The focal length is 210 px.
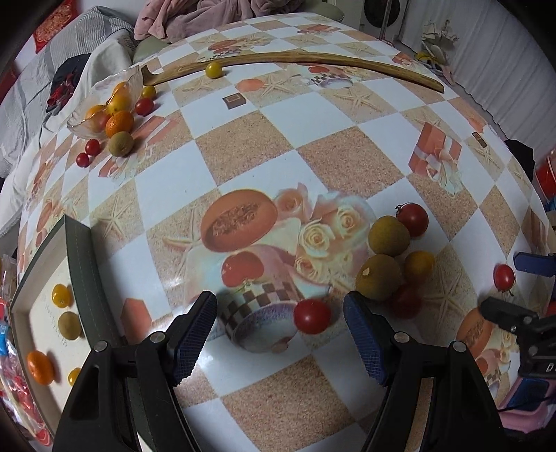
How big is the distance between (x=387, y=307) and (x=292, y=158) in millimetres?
124

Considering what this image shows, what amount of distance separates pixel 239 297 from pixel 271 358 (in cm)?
4.2

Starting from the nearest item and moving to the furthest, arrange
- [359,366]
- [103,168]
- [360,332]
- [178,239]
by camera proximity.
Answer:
1. [360,332]
2. [359,366]
3. [178,239]
4. [103,168]

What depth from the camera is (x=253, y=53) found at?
22.1cm

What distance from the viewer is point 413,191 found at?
143 mm

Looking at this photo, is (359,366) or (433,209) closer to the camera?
(359,366)

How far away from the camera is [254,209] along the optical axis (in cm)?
14.2

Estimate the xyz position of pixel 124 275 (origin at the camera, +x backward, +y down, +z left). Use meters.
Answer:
(-0.130, 0.029, 0.118)

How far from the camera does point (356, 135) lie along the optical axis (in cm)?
16.1

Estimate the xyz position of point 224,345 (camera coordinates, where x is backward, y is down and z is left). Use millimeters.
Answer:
(-115, 65, 34)

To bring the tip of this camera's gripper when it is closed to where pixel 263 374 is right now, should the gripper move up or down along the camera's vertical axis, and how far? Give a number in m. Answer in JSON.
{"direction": "down", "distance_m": 0.047}

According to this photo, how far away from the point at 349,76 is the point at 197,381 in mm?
330

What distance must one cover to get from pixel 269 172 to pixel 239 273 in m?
0.075

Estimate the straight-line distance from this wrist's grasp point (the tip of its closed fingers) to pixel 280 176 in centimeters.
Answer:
8.0

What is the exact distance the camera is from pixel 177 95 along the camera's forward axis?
7.76 inches

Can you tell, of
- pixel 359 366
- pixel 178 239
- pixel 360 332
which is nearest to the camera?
pixel 360 332

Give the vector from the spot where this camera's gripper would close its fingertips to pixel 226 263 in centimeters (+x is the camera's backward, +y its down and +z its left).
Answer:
(0.0, -1.8, 3.3)

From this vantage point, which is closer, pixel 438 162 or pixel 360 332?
pixel 360 332

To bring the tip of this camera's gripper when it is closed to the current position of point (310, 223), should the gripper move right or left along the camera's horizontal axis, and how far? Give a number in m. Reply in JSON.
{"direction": "right", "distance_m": 0.020}

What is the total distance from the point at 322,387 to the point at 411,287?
8.1 cm

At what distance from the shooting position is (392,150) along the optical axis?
6.15 inches

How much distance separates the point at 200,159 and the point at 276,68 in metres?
0.163

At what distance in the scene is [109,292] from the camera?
0.125 meters

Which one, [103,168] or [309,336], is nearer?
[309,336]

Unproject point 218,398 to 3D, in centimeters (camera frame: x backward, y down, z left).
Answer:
(-10.3, 10.1, 3.9)

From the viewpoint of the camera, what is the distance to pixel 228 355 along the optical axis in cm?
11.3

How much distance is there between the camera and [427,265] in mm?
107
